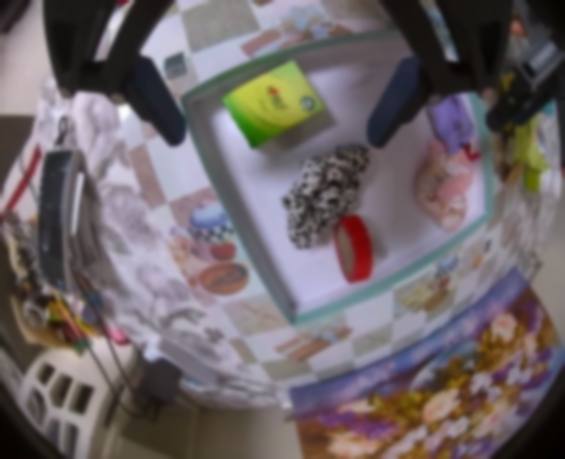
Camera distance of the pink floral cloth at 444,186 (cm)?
The pink floral cloth at 444,186 sits about 16.3 cm away.
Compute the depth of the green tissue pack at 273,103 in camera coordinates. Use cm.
The depth is 14.1 cm.
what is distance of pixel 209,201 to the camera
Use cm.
Estimated at 18.5 cm.
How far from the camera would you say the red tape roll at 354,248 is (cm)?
Looks like 15.1 cm.
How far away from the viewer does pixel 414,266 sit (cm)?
19.5 cm from the camera.
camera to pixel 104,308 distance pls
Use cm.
The camera is 21.9 cm from pixel 104,308.
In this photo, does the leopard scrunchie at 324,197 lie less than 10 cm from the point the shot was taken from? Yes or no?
No.
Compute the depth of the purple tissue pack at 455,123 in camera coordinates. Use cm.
Close to 14.1 cm.
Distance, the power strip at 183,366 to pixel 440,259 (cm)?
That's roughly 37.9 cm.
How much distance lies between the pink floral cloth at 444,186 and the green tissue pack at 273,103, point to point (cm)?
~17.2 cm
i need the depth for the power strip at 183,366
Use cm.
Roughly 22.2 cm.
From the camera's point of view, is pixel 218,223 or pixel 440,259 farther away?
The more distant is pixel 440,259.
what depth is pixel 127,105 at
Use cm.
Maybe 15.1 cm.
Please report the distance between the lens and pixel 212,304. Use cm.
21.8 cm, roughly.
